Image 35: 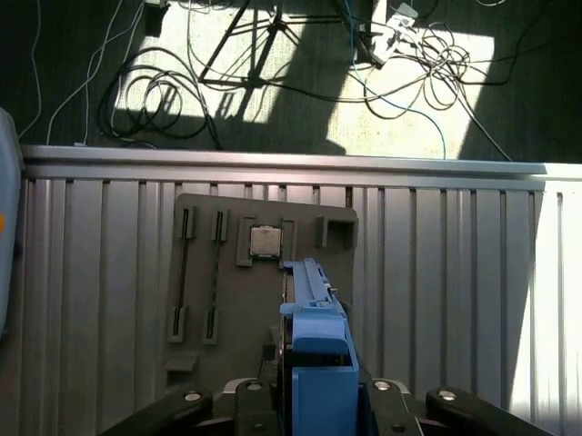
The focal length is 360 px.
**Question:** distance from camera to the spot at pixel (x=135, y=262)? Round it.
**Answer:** 16in

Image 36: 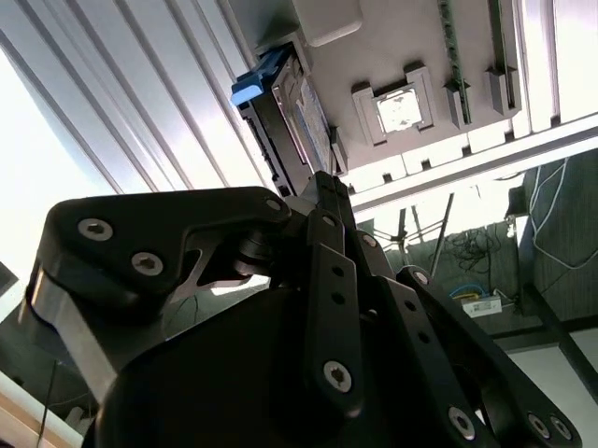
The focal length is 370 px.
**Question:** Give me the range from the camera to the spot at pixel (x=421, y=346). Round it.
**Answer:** 3in

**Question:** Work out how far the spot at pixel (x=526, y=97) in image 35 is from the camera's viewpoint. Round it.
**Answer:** 54in

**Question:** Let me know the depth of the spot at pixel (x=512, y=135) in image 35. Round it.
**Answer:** 54in

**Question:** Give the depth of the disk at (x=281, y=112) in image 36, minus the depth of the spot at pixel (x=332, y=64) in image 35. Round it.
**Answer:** -44in

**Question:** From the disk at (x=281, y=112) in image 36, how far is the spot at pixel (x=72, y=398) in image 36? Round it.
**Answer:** 88in

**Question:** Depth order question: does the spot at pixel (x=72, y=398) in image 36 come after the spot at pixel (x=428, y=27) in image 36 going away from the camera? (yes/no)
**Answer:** yes

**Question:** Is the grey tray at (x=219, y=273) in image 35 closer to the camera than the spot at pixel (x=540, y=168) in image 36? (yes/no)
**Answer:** yes

